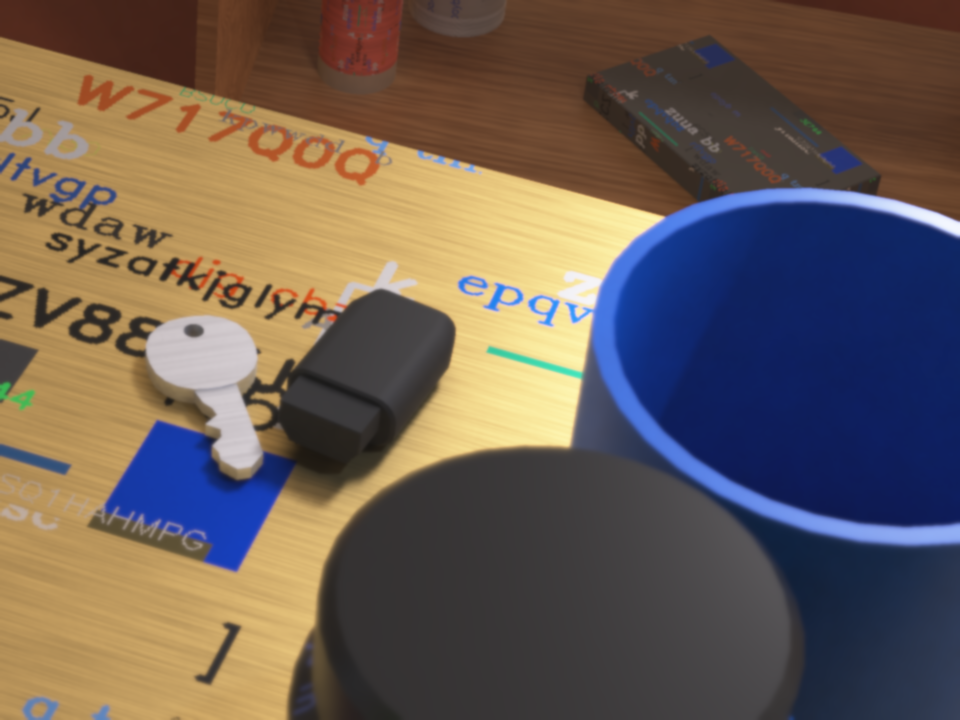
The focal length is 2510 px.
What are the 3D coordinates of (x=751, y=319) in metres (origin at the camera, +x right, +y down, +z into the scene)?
(0.042, -0.006, 0.392)

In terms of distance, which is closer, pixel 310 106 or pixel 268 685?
pixel 268 685

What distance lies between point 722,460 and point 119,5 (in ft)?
4.49

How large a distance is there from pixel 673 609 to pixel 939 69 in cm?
150.7

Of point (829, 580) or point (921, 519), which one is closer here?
point (829, 580)

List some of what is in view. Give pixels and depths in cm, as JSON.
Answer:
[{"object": "key", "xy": [211, 382], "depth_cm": 47.3}]

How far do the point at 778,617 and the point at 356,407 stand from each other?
184 millimetres

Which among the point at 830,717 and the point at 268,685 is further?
the point at 268,685

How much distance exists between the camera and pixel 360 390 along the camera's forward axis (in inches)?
18.25

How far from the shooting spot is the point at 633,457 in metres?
0.34

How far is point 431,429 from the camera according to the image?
1.559 ft

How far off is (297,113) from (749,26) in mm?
343

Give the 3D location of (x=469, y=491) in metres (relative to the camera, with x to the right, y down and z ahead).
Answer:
(-0.001, 0.016, 0.298)

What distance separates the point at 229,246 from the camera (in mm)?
510

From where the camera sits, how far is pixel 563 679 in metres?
0.28

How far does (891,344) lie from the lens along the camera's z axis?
39.2 centimetres

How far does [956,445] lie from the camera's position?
1.294 feet

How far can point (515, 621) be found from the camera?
283 mm
